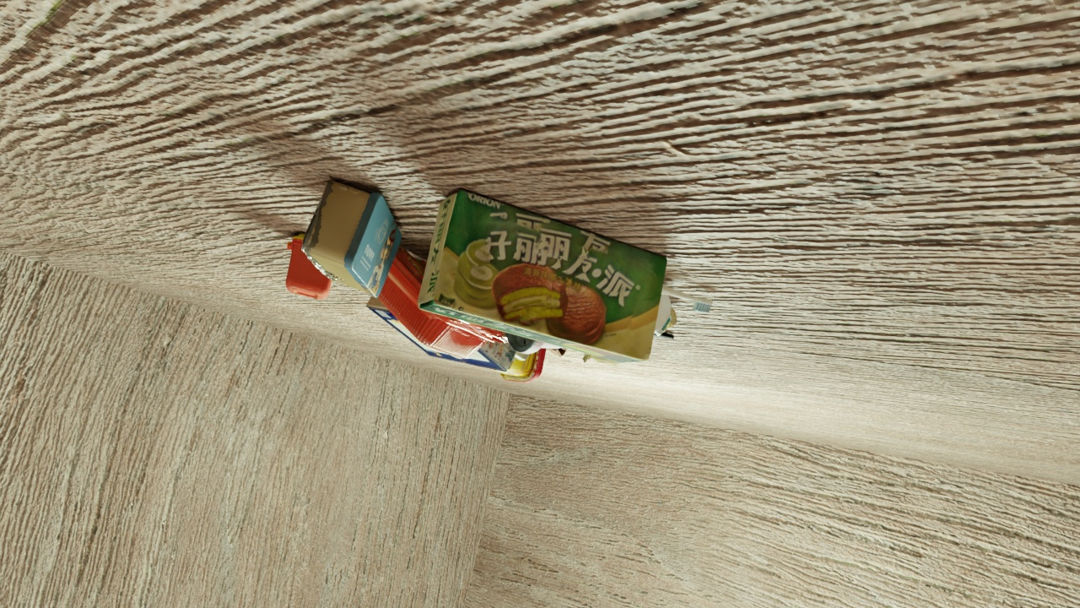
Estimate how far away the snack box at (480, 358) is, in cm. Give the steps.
Endpoints: (366, 305), (515, 355)
Actual size ≈ 25.3 cm
Apparent size = sqrt((515 - 366)^2 + (355 - 305)^2) = 157 px
Focal length ≈ 770 px
Distance from the camera = focal length * actual size / apparent size = 770 * 25.3 / 157 = 124.1 cm
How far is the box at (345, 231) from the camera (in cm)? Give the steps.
Endpoints: (379, 192), (341, 283)
Actual size ≈ 10.7 cm
Apparent size = sqrt((379 - 341)^2 + (283 - 192)^2) = 99 px
Distance from the camera = focal length * actual size / apparent size = 770 * 10.7 / 99 = 83.2 cm
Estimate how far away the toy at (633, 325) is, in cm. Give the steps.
Endpoints: (583, 361), (674, 319)
Actual size ≈ 13.8 cm
Apparent size = sqrt((674 - 583)^2 + (361 - 319)^2) = 100 px
Distance from the camera = focal length * actual size / apparent size = 770 * 13.8 / 100 = 106.3 cm
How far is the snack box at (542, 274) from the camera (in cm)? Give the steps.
Endpoints: (430, 246), (658, 309)
Actual size ≈ 23.8 cm
Apparent size = sqrt((658 - 430)^2 + (309 - 246)^2) = 237 px
Distance from the camera = focal length * actual size / apparent size = 770 * 23.8 / 237 = 77.3 cm
